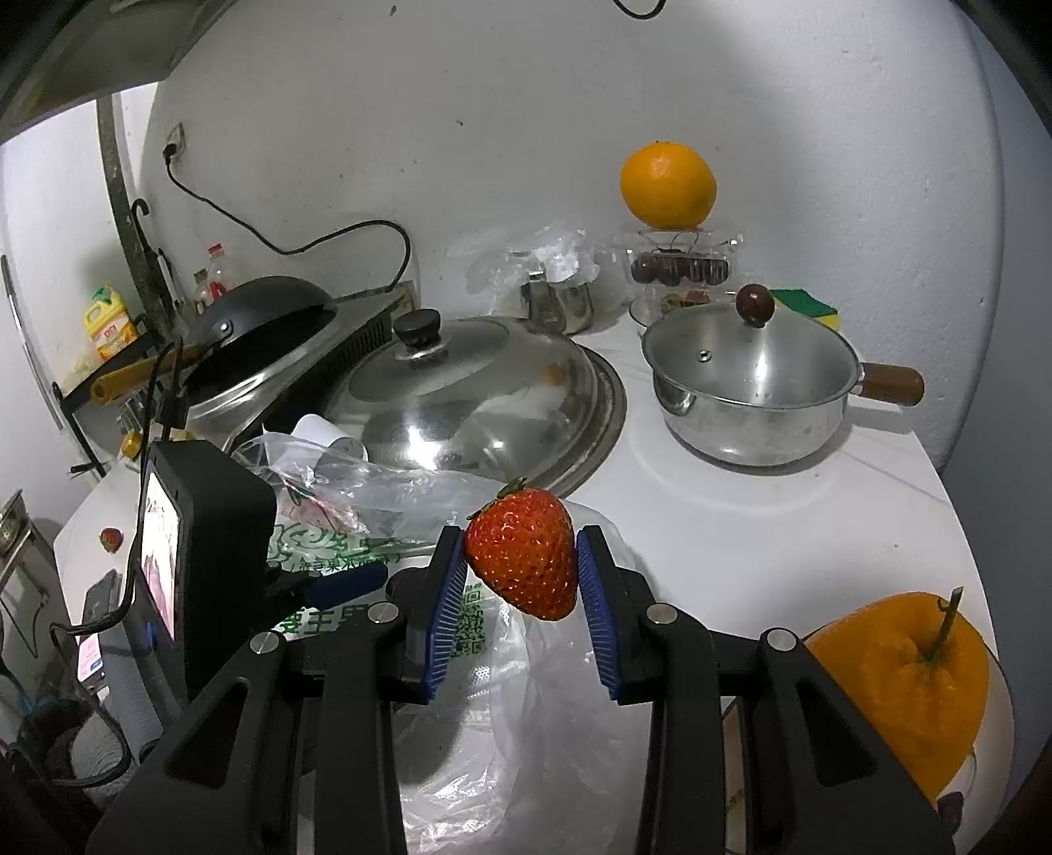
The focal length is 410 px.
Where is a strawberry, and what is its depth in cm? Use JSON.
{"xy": [520, 550], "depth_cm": 10.7}
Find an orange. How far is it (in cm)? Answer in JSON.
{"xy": [666, 182], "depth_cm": 29.2}
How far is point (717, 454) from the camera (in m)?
0.249
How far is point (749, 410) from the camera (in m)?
0.208
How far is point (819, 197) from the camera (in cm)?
34.2
